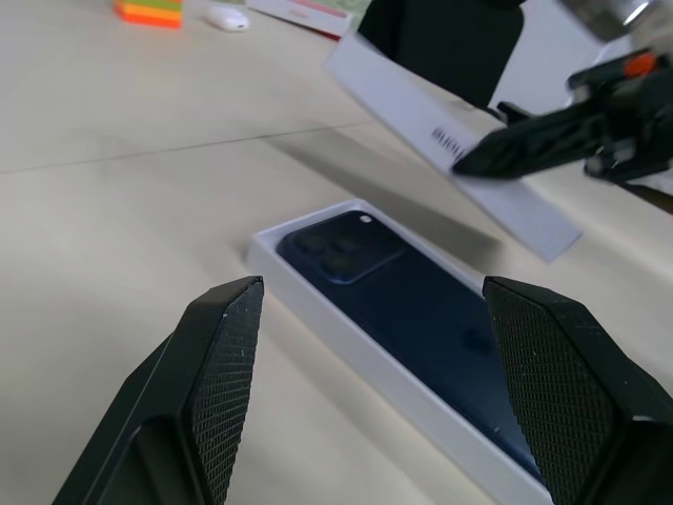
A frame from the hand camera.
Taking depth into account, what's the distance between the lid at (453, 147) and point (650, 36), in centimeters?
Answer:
About 10 centimeters.
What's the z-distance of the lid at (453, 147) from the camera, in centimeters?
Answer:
The camera is 24 centimeters from the lid at (453, 147).
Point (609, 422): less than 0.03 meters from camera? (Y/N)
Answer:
N
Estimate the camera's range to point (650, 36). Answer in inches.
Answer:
Roughly 8 inches from the viewpoint.
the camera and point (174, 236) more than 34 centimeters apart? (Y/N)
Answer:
N
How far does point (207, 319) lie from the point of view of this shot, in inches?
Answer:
About 3 inches.
